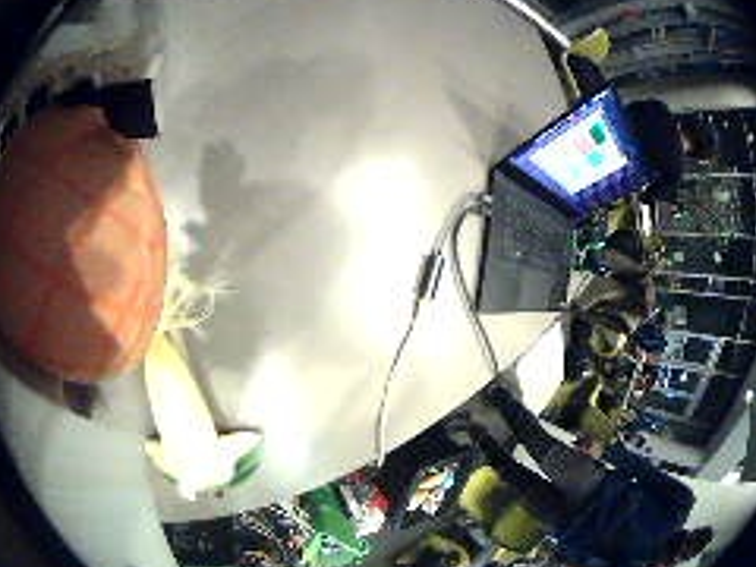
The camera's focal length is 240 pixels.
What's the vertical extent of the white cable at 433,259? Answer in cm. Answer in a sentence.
The white cable at 433,259 stands 1.6 cm high.
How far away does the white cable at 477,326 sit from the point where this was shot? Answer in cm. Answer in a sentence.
The distance from the camera to the white cable at 477,326 comes out to 38.5 cm.
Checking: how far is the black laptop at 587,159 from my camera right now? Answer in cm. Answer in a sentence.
Seen from the camera, the black laptop at 587,159 lies at a depth of 32.2 cm.
